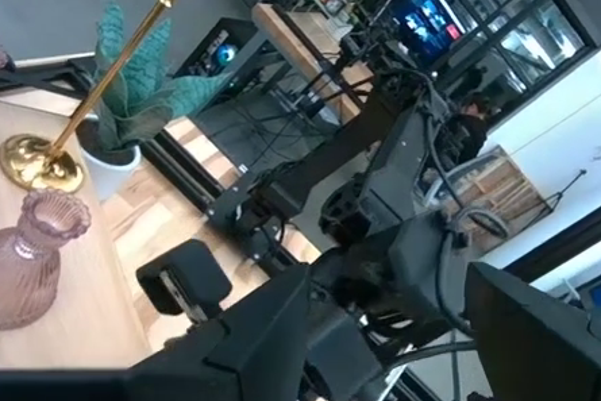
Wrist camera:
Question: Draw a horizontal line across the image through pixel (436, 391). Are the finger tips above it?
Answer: yes

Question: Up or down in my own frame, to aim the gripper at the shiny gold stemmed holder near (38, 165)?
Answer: down

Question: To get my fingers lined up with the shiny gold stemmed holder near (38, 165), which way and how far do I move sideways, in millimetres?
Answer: left by 290 mm

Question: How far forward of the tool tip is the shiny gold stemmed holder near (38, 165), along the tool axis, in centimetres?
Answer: roughly 28.0 cm

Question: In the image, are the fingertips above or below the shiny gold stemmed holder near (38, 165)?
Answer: below

